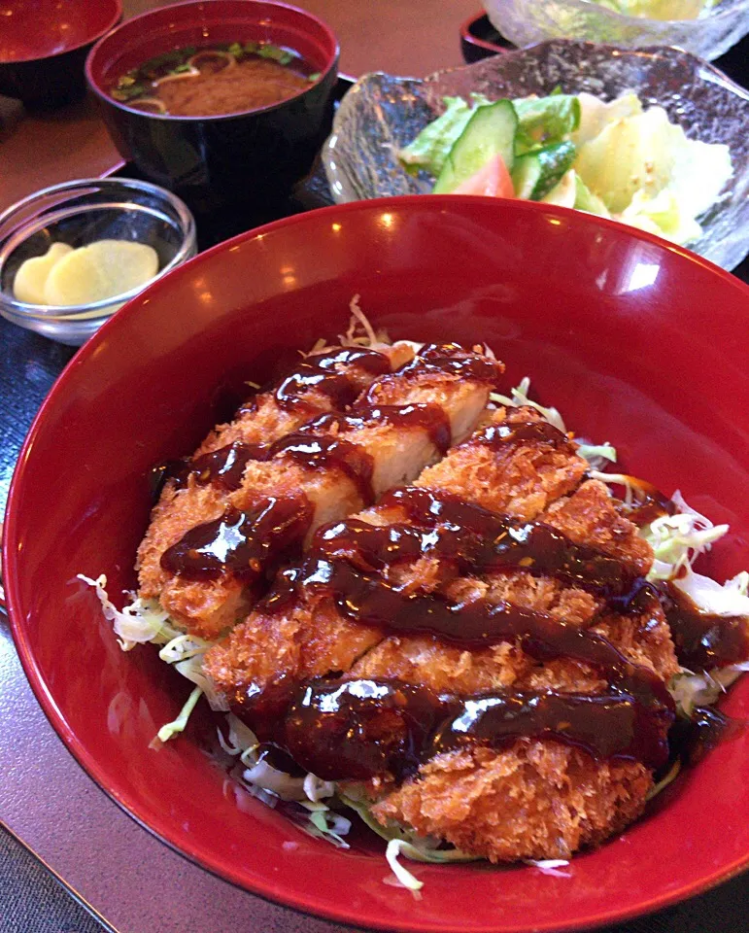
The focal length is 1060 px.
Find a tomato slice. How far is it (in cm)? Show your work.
Location: (489, 181)
Edges: (453, 191), (509, 175)
Apparent size = √((509 − 453)² + (191 − 175)²) = 58 px
Physical size ≈ 2.1 cm
Distance = focal length × physical size / apparent size = 1060 × 2.1 / 58 = 38.4 cm
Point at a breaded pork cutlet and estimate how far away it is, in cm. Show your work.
Location: (476, 775)
Edges: (425, 471), (546, 856)
Apparent size = √((546 − 425)² + (856 − 471)²) = 404 px
Physical size ≈ 9.3 cm
Distance = focal length × physical size / apparent size = 1060 × 9.3 / 404 = 24.4 cm
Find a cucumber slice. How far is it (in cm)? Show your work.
Location: (480, 145)
Edges: (435, 193), (513, 107)
Apparent size = √((513 − 435)² + (193 − 107)²) = 116 px
Physical size ≈ 4.3 cm
Distance = focal length × physical size / apparent size = 1060 × 4.3 / 116 = 39.3 cm
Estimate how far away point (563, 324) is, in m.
0.301
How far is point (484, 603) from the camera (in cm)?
24.5
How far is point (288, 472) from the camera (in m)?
0.270
